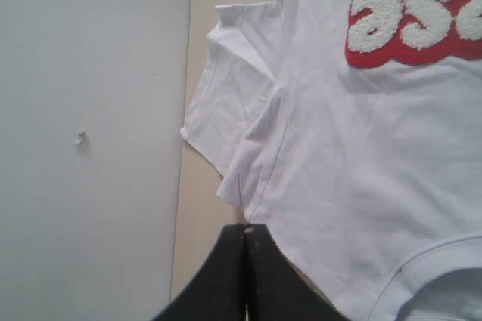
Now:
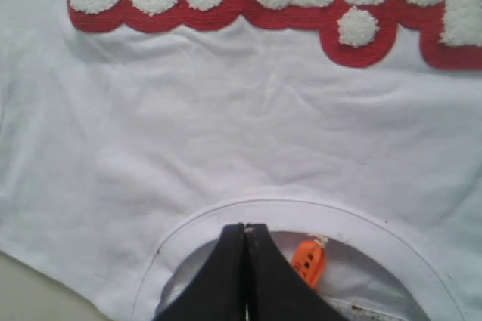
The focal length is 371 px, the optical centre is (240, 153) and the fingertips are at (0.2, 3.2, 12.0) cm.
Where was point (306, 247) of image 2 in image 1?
out of view
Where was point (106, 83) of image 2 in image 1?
[369, 110]
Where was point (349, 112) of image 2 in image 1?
out of view
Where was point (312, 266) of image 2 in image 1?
out of view
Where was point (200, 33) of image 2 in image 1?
[469, 62]
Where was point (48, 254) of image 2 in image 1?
[302, 250]
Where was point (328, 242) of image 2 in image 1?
out of view
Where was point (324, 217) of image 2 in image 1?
out of view
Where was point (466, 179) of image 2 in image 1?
out of view
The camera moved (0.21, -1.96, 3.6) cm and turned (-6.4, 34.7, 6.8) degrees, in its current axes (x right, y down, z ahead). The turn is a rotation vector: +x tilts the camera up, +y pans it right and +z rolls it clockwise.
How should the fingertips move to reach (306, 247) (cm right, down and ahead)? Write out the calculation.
Match in image 1: out of view, so can't triangulate
Depth ~ 19.8 cm
Right of the camera = (x - centre x) * depth / focal length = (306 - 240) * 19.8 / 371 = 3.5 cm
Down from the camera = (y - centre y) * depth / focal length = (247 - 153) * 19.8 / 371 = 5.0 cm
Offset = (right, down, depth) - fingertips = (3.5, 5.0, 19.8) - (0.2, 3.2, 12.0) = (3.3, 1.8, 7.8) cm
Between the fingers? no
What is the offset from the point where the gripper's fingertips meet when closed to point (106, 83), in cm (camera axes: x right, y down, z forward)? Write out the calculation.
Match in image 1: (369, 110)
Lens distortion: small, but the shift is too small to rely on once the turn is undone
Depth ~ 24.1 cm
Right of the camera = (x - centre x) * depth / focal length = (106 - 240) * 24.1 / 371 = -8.7 cm
Down from the camera = (y - centre y) * depth / focal length = (83 - 153) * 24.1 / 371 = -4.5 cm
Offset = (right, down, depth) - fingertips = (-8.7, -4.5, 24.1) - (0.2, 3.2, 12.0) = (-8.9, -7.7, 12.1) cm
Between the fingers? no
